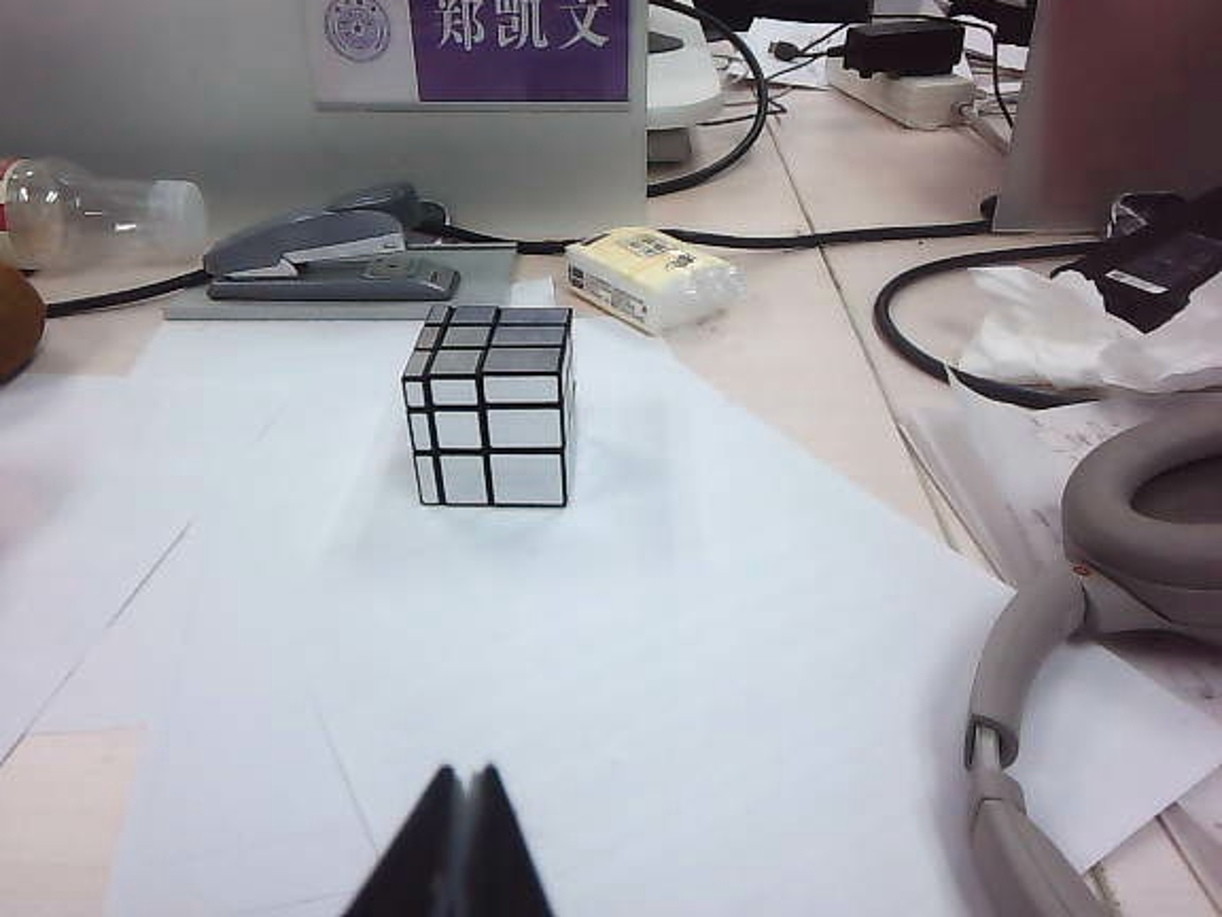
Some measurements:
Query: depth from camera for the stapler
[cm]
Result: It's roughly 51.5 cm from the lens.
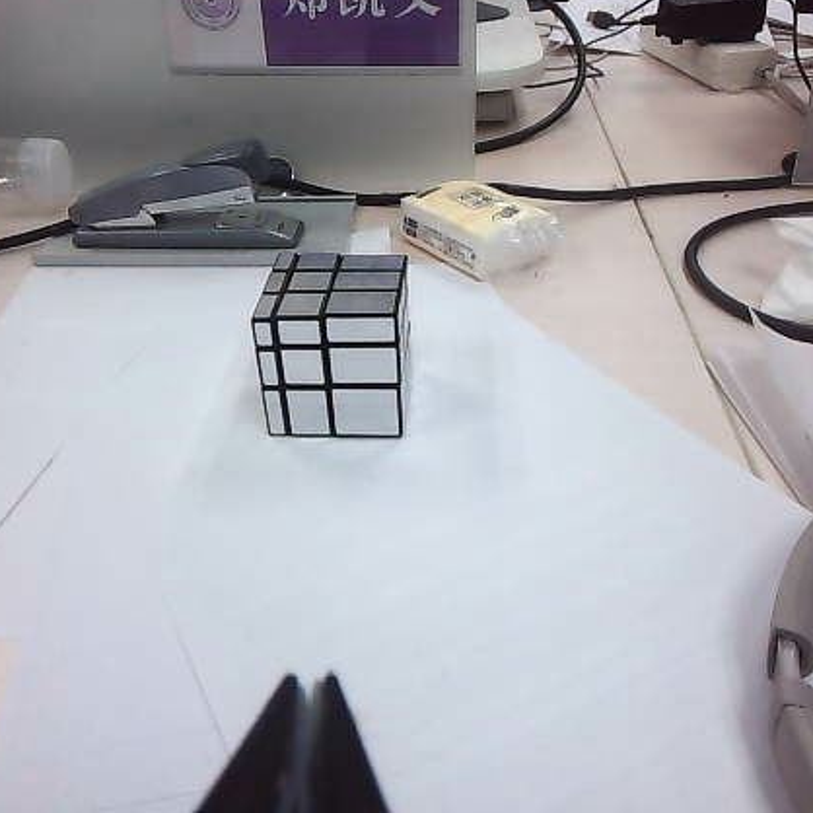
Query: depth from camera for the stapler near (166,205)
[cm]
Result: It's roughly 51.4 cm from the lens.
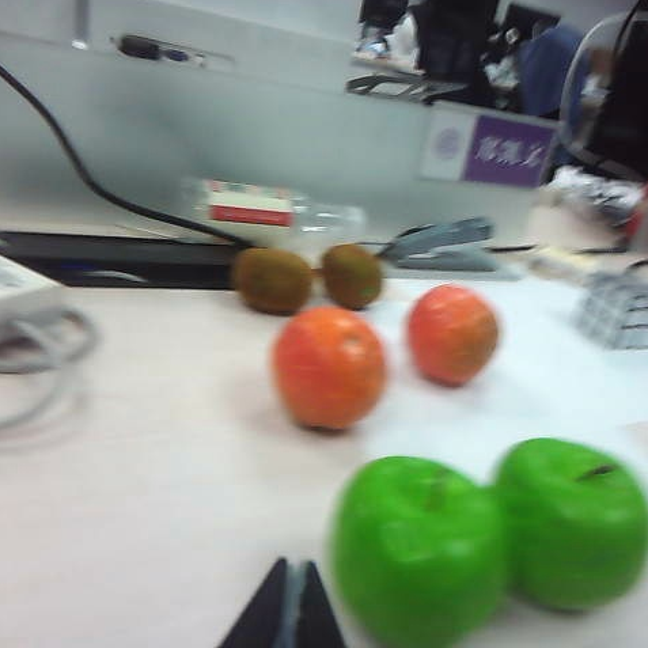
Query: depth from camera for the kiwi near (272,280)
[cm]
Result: It's roughly 51.2 cm from the lens.
